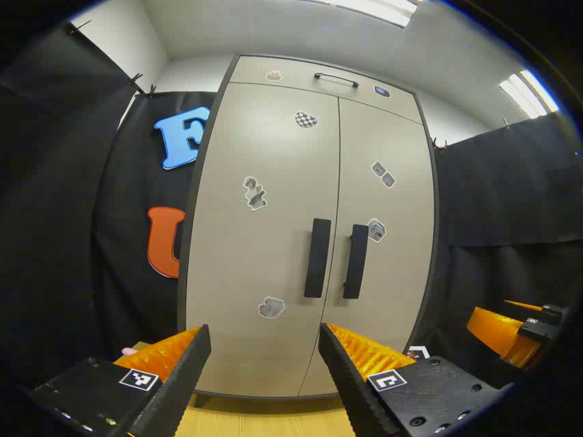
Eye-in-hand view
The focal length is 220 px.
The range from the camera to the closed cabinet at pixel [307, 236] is 35.9 cm.
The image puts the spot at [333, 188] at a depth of 37.5 cm.
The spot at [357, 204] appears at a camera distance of 37.7 cm.
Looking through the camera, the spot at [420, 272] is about 37.1 cm away.
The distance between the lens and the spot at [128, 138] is 69.6 cm.
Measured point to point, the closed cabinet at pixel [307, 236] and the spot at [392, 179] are 21.3 cm apart.
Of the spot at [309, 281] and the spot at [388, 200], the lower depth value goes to the spot at [309, 281].
